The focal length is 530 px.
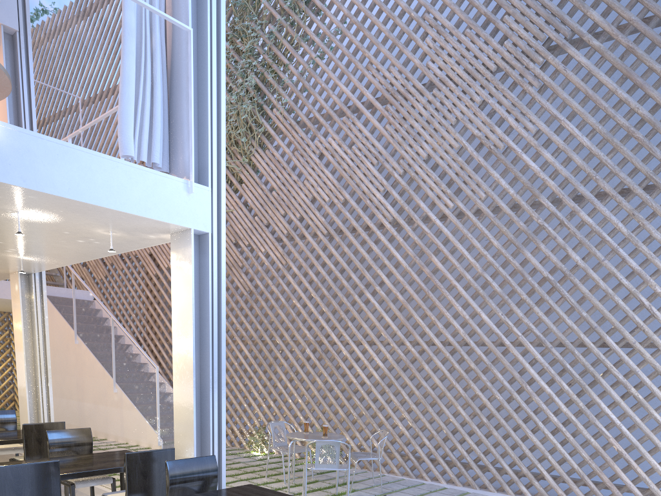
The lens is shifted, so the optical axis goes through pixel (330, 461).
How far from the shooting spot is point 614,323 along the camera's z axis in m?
2.79

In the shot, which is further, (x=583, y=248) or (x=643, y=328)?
(x=583, y=248)

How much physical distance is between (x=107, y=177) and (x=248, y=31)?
2994 mm

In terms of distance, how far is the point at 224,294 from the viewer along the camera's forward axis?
2.17m

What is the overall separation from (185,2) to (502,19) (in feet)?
6.64

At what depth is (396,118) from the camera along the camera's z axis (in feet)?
11.0

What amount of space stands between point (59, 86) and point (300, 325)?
4.19 metres

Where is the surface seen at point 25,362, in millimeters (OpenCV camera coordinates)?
(-1917, -622, 3339)

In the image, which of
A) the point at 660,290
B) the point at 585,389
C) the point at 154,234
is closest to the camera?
the point at 154,234

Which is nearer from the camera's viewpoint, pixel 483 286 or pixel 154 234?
pixel 154 234

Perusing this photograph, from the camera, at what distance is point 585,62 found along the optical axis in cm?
272

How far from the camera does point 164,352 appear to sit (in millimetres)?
4991

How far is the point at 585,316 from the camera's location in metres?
2.87

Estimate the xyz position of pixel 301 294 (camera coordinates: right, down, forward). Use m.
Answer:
(-0.22, -1.25, 3.96)

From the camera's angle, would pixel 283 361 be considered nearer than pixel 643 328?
No

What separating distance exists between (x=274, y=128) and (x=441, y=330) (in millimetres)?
2115

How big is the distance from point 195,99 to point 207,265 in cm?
61

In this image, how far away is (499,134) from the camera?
118 inches

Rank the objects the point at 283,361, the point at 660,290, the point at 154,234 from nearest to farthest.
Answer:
the point at 154,234, the point at 660,290, the point at 283,361

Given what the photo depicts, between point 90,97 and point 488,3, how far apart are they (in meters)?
4.15

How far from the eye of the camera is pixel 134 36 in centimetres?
185

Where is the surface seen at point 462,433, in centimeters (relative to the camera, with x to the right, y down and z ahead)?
(84, -18, 336)

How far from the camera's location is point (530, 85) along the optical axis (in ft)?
9.65
